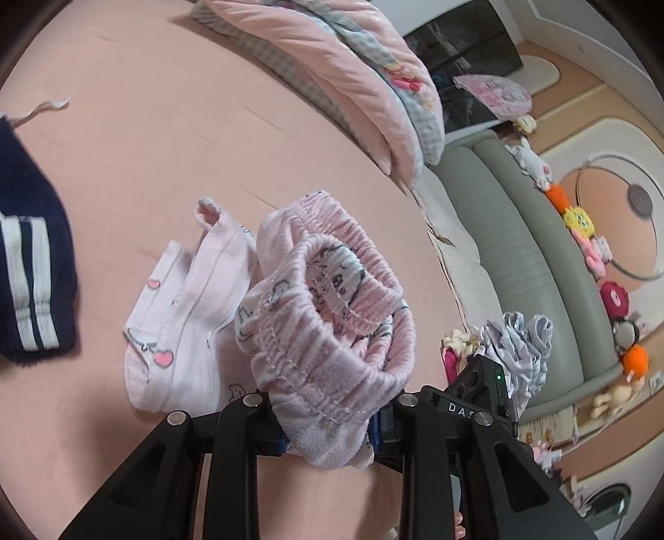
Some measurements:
From the camera, how far is the point at (x=518, y=165)? I need it in centimetres. Just the number.
Answer: 98.4
Find the real distance, not the image one, between the rolled quilt at pixel (x=353, y=75) and the point at (x=518, y=165). I need it in centimetres. Just the number.
Answer: 110.3
Need the closer of the pink bed at pixel (x=166, y=137) and the rolled quilt at pixel (x=353, y=75) to the camera.
Answer: pink bed
Which of the point at (x=250, y=69) and the point at (x=171, y=169) is at the greater distance from the camera?
Answer: point at (x=250, y=69)
How far does the camera sit from the point at (x=506, y=292)? I need it in centimetres. Just the number.
Answer: 86.7
How far into the scene is the point at (x=440, y=327), counting from the camera? I need it in centimetres. Just the number.
Answer: 48.2
depth from camera for the point at (x=238, y=141)
I need it in centimetres. Just the number.
Answer: 26.6
Report the depth value at the point at (x=184, y=164). I need it in centimetres. Just the number.
Answer: 19.3
